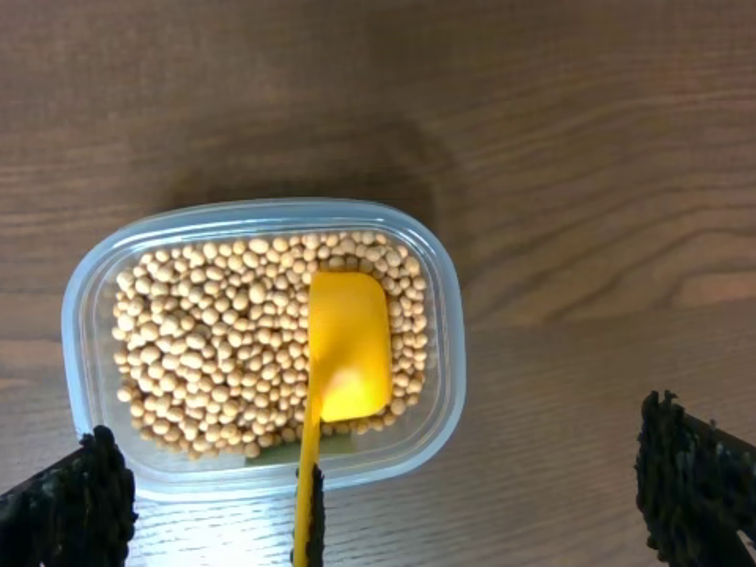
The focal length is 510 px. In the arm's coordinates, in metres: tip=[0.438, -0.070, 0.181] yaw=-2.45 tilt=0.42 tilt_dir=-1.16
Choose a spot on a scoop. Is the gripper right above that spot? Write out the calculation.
Scoop: at (347, 320)
Spot straight below the gripper: (331, 360)
Offset right in the picture: about 0.006 m
Offset up in the picture: about 0.016 m
Picture right, in the arm's axes = (cos(yaw), sin(yaw)) = (cos(-2.45), sin(-2.45)) = (-0.770, -0.638)
Picture up, in the arm's axes = (-sin(yaw), cos(yaw)) = (0.638, -0.770)
Move = offset right * picture right + offset up * picture up = 0.006 * (-0.770, -0.638) + 0.016 * (0.638, -0.770) = (0.006, -0.016) m
Goal = tip + move = (0.438, -0.070) + (0.006, -0.016) = (0.444, -0.086) m
Length of the move = sqrt(0.006^2 + (-0.016)^2) = 0.017 m
Lined up (within 0.02 m)? 0.017 < 0.02, so yes
